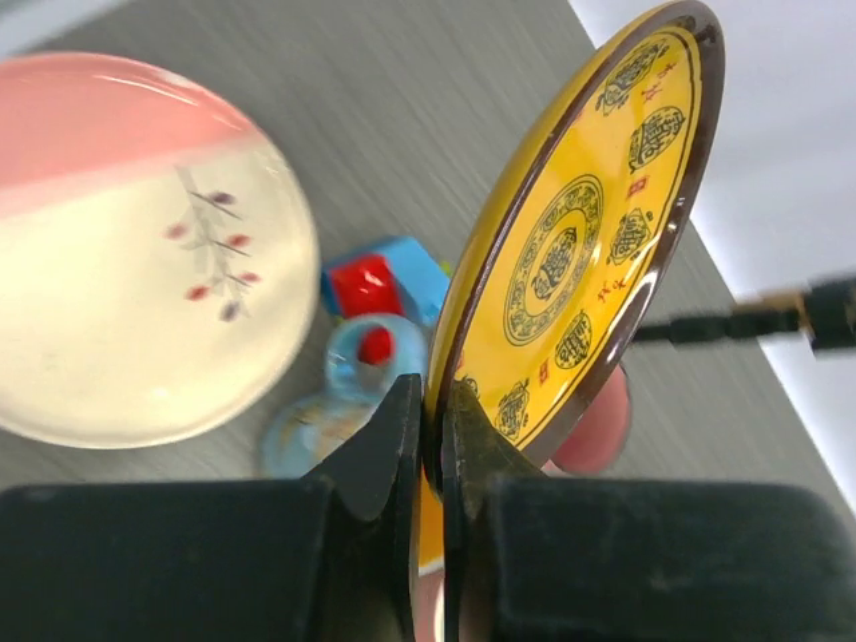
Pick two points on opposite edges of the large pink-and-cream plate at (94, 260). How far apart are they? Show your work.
Physical span ≈ 20.6 cm
Edge pixels: (94, 55), (94, 447)
Apparent span = 447 - 55 = 392 px
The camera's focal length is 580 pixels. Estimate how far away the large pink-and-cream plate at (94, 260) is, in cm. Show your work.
Distance = focal length * physical span / apparent span = 580 * 20.6 / 392 = 30.5 cm
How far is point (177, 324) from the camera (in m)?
0.33
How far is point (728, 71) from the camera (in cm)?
55.3
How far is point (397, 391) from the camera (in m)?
0.13
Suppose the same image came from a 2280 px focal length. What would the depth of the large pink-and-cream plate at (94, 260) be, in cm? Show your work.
Distance = focal length * physical span / apparent span = 2280 * 20.6 / 392 = 119.8 cm
